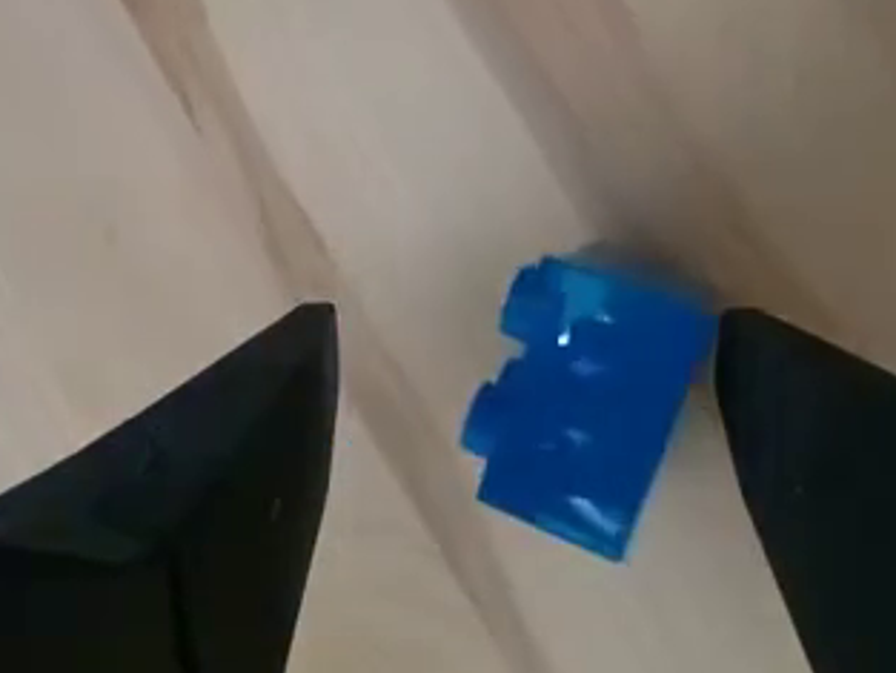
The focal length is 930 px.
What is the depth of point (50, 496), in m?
0.064
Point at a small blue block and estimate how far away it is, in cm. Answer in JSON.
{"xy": [588, 399], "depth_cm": 11.7}
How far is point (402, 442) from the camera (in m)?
0.148
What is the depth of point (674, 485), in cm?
13.8
